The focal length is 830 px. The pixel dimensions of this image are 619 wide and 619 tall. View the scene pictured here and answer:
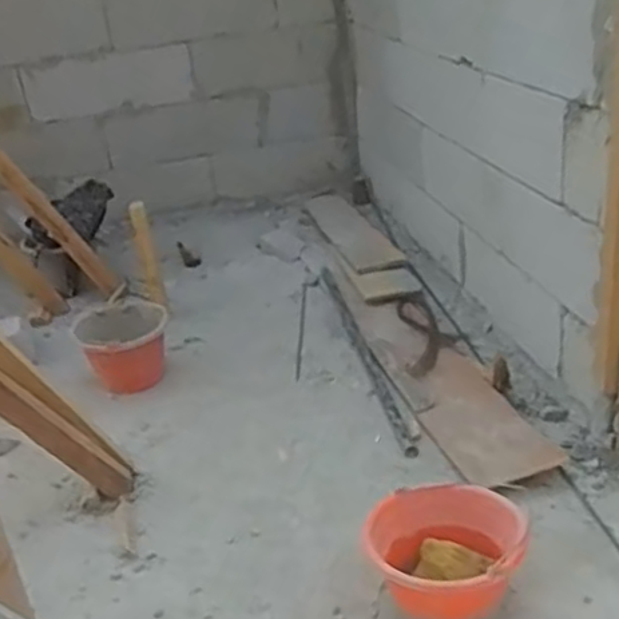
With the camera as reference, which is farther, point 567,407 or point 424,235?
point 424,235

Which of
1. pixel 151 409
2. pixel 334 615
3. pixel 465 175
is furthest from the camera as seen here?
pixel 465 175

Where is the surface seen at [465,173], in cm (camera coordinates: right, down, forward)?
(43.2, -36.9, 234.7)

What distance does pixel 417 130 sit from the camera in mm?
2762

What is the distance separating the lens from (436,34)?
7.709ft

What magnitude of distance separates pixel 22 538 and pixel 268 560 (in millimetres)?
527

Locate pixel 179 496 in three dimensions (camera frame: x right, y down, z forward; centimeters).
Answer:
(-27.0, 39.1, 169.7)

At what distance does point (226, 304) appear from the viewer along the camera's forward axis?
2640 millimetres

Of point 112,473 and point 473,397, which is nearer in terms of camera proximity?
point 112,473

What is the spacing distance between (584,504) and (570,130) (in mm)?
707

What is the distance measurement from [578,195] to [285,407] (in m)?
0.82

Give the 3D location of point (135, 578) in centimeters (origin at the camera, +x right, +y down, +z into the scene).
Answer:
(-31.9, 49.4, 148.1)

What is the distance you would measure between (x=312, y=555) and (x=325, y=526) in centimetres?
8.7

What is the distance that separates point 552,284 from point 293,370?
2.313 feet

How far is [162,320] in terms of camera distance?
87.85 inches

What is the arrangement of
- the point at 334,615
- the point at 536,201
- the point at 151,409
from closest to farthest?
1. the point at 334,615
2. the point at 536,201
3. the point at 151,409

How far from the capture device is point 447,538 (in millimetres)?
1296

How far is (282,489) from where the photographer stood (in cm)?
167.8

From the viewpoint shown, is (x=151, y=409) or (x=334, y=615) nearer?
(x=334, y=615)

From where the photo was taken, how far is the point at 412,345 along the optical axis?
2174 mm

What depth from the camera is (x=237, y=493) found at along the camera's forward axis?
5.516 ft

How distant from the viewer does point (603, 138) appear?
1.53 m

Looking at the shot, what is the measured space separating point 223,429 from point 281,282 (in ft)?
2.83
